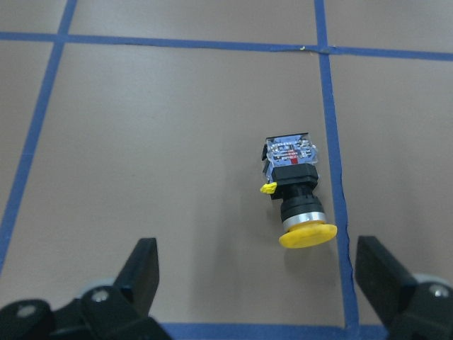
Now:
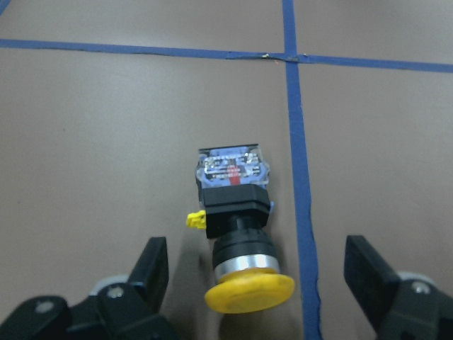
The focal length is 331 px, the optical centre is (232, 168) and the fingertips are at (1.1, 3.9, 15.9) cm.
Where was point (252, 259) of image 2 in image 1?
[310, 215]
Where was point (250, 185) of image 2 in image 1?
[305, 164]
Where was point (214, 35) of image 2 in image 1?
[257, 28]
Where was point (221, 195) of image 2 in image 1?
[286, 172]
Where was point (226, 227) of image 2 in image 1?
[290, 193]
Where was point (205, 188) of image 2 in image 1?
[275, 167]
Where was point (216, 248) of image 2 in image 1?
[284, 208]
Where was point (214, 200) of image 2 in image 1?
[282, 175]
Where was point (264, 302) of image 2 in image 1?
[317, 240]
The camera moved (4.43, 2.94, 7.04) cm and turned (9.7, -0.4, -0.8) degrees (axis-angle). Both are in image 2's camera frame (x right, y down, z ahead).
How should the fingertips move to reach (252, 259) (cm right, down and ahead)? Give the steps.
Same point in image 1: (310, 215)
Lens distortion: small
With the camera's turn undone = (310, 215) rotated by (-9.7, 0.4, 0.8) degrees = (315, 275)
Parallax in x = 315 - 252 = 63 px
Pixels from centre = 315 - 232 = 83 px
Depth = (focal length * move right - pixels from centre * move ahead) / parallax = (331 * 4.43 - 83 * 7.04) / 63 = (1466.33 - 584.32) / 63 = 882.01 / 63 = 14.0 cm
Right of the camera = (x - centre x) * depth / focal length = (252 - 232) * 14.0 / 331 = 0.8 cm
Down from the camera = (y - centre y) * depth / focal length = (259 - 168) * 14.0 / 331 = 3.8 cm
From the fingertips = (right, down, depth) - fingertips = (0.8, 3.8, 14.0) - (1.1, 3.9, 15.9) = (-0.3, -0.1, -1.9) cm
Between the fingers? yes
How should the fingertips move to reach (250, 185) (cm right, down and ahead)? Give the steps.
Same point in image 1: (305, 164)
Lens distortion: small
With the camera's turn undone = (305, 164) rotated by (-9.7, 0.4, 0.8) degrees = (308, 222)
Parallax in x = 308 - 250 = 58 px
Pixels from centre = 308 - 232 = 76 px
Depth = (focal length * move right - pixels from centre * move ahead) / parallax = (331 * 4.43 - 76 * 7.04) / 58 = (1466.33 - 535.04) / 58 = 931.29 / 58 = 16.1 cm
Right of the camera = (x - centre x) * depth / focal length = (250 - 232) * 16.1 / 331 = 0.9 cm
Down from the camera = (y - centre y) * depth / focal length = (185 - 168) * 16.1 / 331 = 0.8 cm
From the fingertips = (right, down, depth) - fingertips = (0.9, 0.8, 16.1) - (1.1, 3.9, 15.9) = (-0.2, -3.1, 0.2) cm
Between the fingers? no
